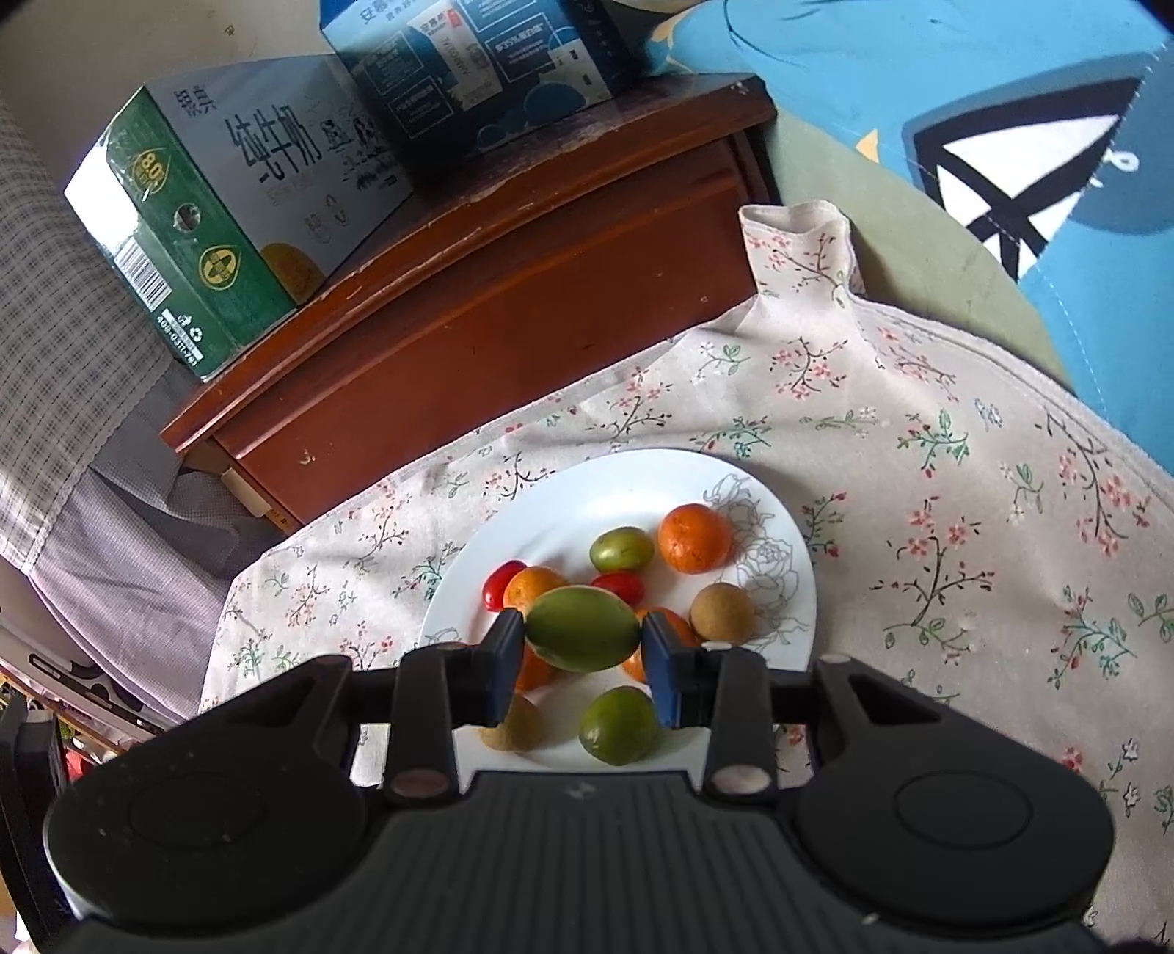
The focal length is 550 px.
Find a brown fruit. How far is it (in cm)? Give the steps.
Position in the image: (723, 610)
Edge pixels: (690, 608), (755, 617)
Size in pixels = sqrt((755 - 690)^2 + (617 - 608)^2) = 66 px
Physical size ≈ 2.7 cm
Depth = focal length * physical size / size in pixels = 550 * 2.7 / 66 = 22.5 cm
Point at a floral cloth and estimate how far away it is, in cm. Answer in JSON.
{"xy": [988, 534], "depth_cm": 19.3}
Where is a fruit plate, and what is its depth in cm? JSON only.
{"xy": [552, 525], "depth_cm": 30.9}
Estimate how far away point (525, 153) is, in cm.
32.2
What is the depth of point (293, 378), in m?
0.340
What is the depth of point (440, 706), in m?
0.075
